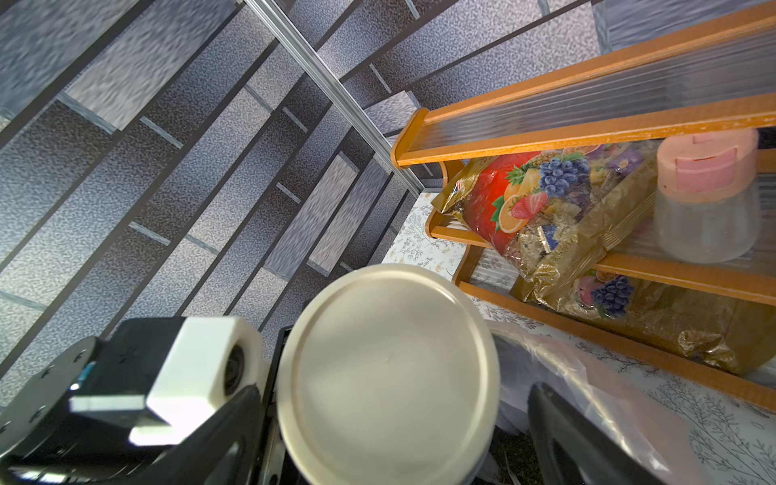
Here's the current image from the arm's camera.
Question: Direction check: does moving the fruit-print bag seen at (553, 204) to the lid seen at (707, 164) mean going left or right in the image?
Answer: Right

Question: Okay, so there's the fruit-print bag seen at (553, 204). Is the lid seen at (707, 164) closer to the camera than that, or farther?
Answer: Closer

